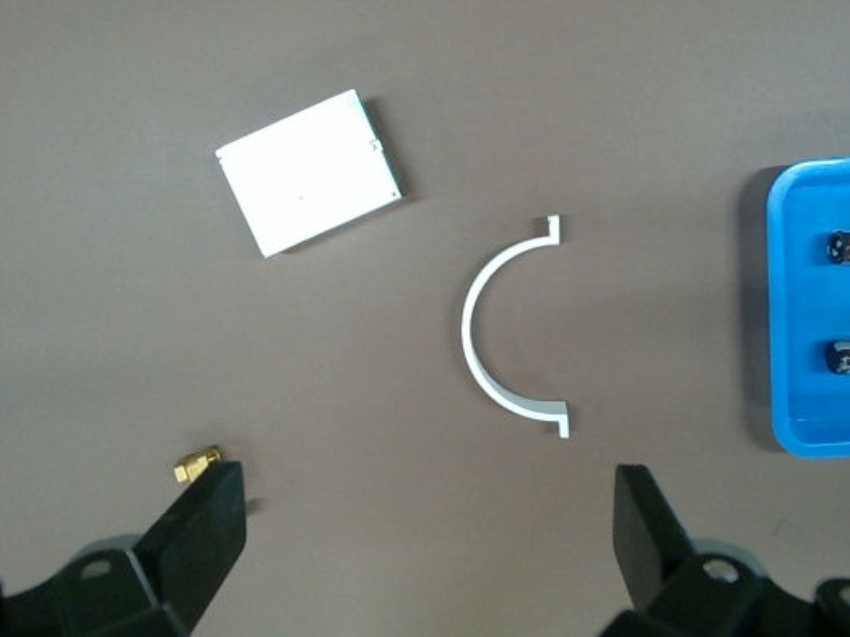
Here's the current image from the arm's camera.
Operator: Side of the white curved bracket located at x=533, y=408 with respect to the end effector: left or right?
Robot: right
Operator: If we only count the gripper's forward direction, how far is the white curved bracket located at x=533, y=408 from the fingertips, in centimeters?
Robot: The white curved bracket located at x=533, y=408 is 39.6 centimeters ahead.
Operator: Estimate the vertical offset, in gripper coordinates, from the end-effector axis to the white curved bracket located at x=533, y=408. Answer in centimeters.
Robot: The up/down offset of the white curved bracket located at x=533, y=408 from the tool axis, in gripper coordinates, is 10.6 centimeters down.
